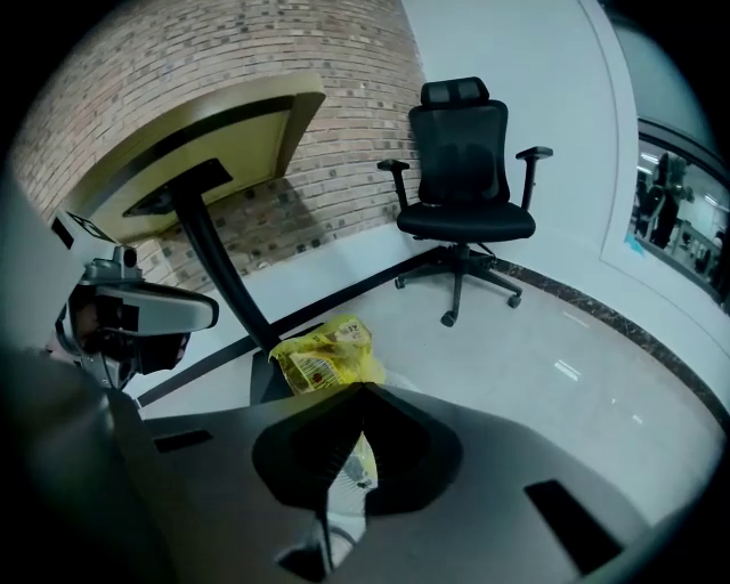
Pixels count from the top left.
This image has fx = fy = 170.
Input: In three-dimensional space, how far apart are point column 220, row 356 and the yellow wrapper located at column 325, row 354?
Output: Approximately 96.3 cm
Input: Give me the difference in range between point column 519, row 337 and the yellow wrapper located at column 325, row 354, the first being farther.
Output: Approximately 44.5 cm
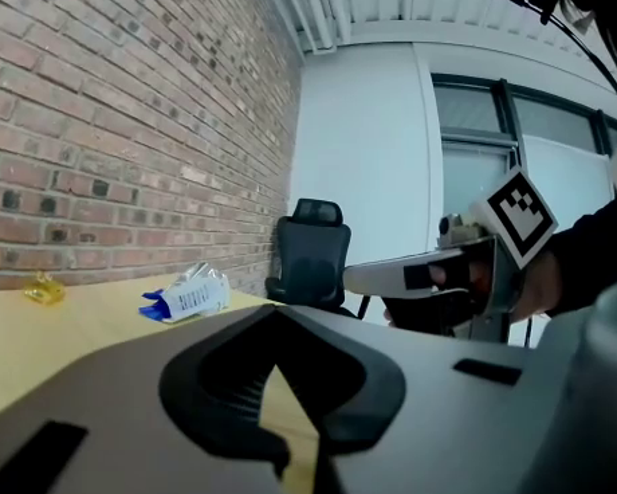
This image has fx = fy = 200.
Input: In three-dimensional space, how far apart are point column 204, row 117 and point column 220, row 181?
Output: Approximately 27.3 cm
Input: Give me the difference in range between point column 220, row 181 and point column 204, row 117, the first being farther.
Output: Approximately 17.9 cm
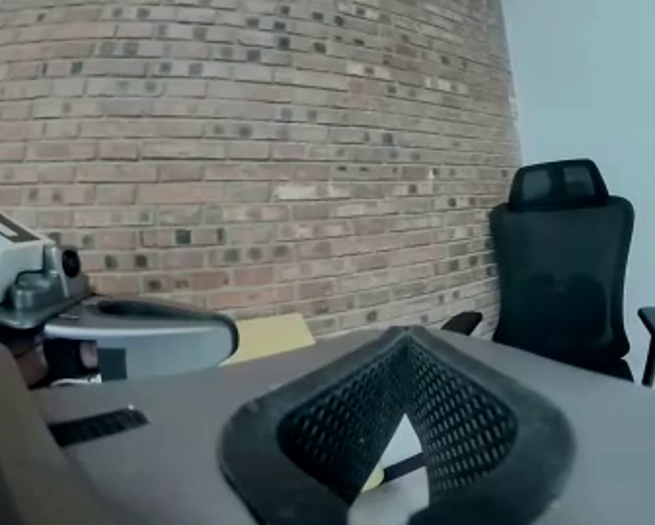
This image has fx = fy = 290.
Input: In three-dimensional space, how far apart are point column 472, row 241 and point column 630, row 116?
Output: Approximately 76.3 cm
